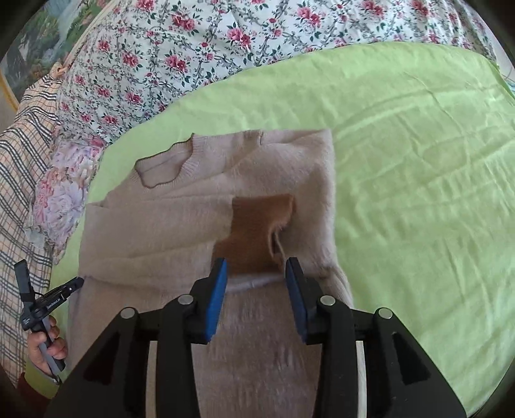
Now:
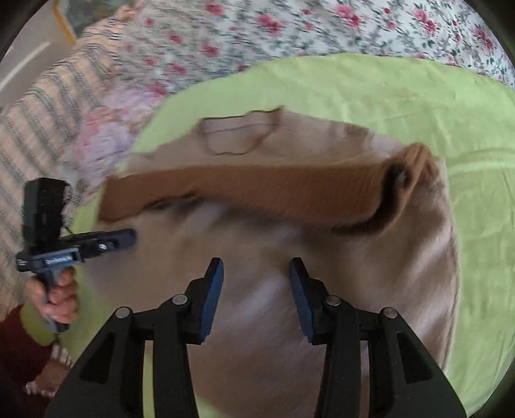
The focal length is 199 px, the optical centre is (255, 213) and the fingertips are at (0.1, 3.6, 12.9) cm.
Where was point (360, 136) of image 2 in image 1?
[254, 138]
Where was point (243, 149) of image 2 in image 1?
[170, 177]
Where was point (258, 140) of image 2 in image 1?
[180, 167]
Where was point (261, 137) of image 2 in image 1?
[182, 164]
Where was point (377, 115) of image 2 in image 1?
[270, 116]
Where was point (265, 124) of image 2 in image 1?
[184, 152]
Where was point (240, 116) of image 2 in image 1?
[165, 151]
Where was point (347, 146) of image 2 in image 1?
[246, 149]
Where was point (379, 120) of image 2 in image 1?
[272, 119]
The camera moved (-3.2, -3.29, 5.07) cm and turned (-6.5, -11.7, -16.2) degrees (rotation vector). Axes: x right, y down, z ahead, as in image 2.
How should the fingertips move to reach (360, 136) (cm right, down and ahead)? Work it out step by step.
Same point in image 1: (254, 138)
Lens distortion: too large to triangulate
Depth by eye ≈ 17.2 cm
Right of the camera ≈ 10.7 cm
Down from the camera ≈ -7.8 cm
From the fingertips = (right, down, depth) - fingertips = (10.7, -7.8, 17.2) - (0.1, 3.6, 12.9) = (10.6, -11.4, 4.3) cm
Between the fingers? no
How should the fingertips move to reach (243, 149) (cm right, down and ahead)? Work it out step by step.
Same point in image 1: (170, 177)
Lens distortion: too large to triangulate
Depth by eye ≈ 24.9 cm
Right of the camera ≈ -1.6 cm
Down from the camera ≈ -8.3 cm
From the fingertips = (right, down, depth) - fingertips = (-1.6, -8.3, 24.9) - (0.1, 3.6, 12.9) = (-1.7, -11.9, 12.0) cm
Between the fingers? no
